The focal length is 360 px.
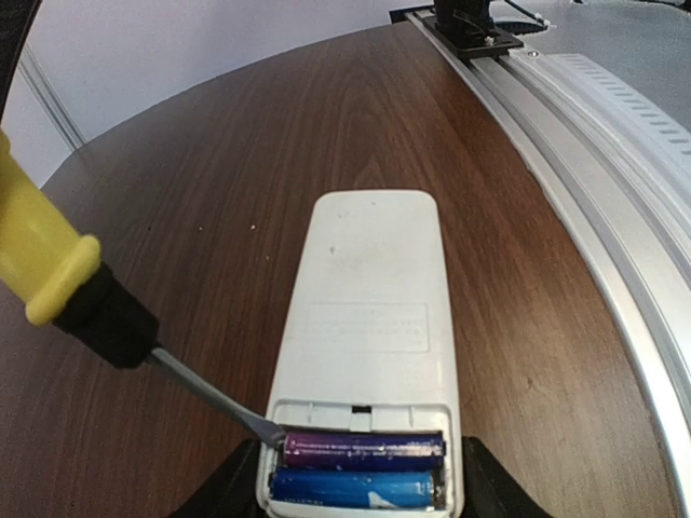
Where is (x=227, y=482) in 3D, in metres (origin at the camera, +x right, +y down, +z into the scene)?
(-0.028, 0.047, 0.068)

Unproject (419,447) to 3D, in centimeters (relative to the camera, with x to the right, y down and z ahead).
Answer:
(1.6, 4.5, 8.4)

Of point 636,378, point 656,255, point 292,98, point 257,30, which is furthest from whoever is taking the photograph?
point 257,30

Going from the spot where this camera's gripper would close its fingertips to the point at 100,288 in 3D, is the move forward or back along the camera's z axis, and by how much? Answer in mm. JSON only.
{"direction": "back", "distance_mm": 42}

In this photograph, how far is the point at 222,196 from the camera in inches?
9.06

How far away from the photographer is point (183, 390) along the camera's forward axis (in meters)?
0.137

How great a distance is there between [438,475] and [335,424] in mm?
30

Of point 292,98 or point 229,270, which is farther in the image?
point 292,98

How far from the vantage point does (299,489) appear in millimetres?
79

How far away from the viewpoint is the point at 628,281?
11.5cm

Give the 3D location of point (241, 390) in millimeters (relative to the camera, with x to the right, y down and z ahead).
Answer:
(-44, 46, 131)

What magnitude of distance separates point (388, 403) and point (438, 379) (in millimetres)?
16

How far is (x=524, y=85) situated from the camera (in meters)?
0.234

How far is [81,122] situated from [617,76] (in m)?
0.920

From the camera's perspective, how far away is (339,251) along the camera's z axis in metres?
0.137

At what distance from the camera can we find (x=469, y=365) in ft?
0.380

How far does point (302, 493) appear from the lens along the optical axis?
0.079 meters

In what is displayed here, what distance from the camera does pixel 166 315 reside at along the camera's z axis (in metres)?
0.169

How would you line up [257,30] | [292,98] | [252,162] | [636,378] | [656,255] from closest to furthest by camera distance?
[636,378]
[656,255]
[252,162]
[292,98]
[257,30]

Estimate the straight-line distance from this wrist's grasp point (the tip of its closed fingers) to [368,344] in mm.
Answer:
34

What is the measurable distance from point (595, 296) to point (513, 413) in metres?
0.057

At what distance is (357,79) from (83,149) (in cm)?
57.6

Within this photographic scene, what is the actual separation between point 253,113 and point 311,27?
300 mm

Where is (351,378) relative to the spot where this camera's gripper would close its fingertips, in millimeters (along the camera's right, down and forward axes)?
(-2, -22, 7)

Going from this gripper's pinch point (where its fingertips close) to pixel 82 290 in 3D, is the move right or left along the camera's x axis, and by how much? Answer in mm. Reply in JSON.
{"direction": "left", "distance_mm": 45}

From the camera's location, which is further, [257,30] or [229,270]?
[257,30]

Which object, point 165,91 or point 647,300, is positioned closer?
point 647,300
